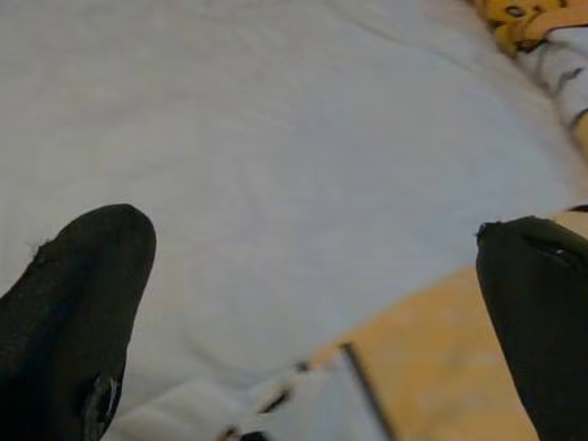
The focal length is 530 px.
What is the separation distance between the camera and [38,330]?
6.2 cm

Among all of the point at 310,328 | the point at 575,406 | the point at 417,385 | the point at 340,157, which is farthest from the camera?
the point at 340,157

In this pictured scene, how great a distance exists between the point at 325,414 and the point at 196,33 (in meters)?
0.579

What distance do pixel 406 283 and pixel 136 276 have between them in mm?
302

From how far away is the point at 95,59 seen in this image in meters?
0.699

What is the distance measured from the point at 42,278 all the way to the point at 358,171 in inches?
16.41

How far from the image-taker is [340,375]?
0.328 meters

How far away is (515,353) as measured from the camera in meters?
0.091

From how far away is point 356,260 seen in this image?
0.399 m

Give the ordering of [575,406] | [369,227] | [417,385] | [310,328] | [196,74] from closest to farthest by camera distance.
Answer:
[575,406] < [417,385] < [310,328] < [369,227] < [196,74]

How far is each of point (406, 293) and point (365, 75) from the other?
1.030 feet

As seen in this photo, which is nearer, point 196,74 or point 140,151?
point 140,151

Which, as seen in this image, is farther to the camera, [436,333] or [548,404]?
[436,333]

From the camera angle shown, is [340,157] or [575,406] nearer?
[575,406]

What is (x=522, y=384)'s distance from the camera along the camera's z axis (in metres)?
0.089

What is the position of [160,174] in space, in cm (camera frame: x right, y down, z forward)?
(-12.7, -4.4, 49.8)

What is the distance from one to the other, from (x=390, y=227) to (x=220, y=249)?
0.136 meters

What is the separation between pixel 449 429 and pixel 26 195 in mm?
416

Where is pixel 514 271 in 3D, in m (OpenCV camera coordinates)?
(0.037, 0.009, 0.092)

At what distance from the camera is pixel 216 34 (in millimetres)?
723

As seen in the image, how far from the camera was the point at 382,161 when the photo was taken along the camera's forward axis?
1.575 feet

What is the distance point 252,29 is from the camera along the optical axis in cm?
72.2

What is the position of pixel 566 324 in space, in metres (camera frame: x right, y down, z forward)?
(0.039, 0.015, 0.077)
